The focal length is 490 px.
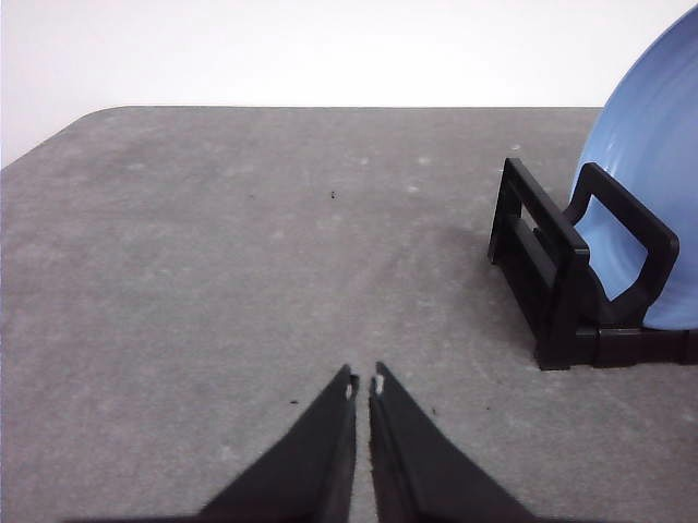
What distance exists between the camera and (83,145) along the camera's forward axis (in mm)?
571

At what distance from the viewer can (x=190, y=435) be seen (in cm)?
24.2

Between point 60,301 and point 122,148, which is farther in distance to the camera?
point 122,148

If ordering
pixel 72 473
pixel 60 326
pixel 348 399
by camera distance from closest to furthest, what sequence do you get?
1. pixel 348 399
2. pixel 72 473
3. pixel 60 326

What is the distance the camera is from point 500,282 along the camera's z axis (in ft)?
1.143

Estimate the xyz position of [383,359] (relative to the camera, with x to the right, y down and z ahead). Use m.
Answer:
(0.012, 0.057, 0.285)

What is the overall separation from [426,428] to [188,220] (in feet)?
1.223

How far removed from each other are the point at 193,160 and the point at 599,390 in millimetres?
446

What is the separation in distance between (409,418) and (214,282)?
0.276 meters

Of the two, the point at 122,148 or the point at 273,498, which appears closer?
the point at 273,498

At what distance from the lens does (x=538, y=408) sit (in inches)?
10.07

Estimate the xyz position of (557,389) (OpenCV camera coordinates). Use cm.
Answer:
(10.5, 6.9, 26.7)

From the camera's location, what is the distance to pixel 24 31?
25.36 inches

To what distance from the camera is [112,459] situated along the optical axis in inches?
9.09

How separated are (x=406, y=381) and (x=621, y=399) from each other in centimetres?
11.2

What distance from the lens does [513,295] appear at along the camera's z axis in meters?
0.336

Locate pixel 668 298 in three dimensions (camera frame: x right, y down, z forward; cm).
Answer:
(17.2, 2.1, 28.1)

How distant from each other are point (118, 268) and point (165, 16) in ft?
1.400

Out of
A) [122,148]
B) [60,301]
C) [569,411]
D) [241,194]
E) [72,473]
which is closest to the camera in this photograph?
[72,473]

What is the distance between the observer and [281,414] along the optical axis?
0.827ft

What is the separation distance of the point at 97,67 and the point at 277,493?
750 mm

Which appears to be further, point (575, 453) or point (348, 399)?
point (575, 453)

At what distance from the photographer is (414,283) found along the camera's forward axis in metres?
0.347
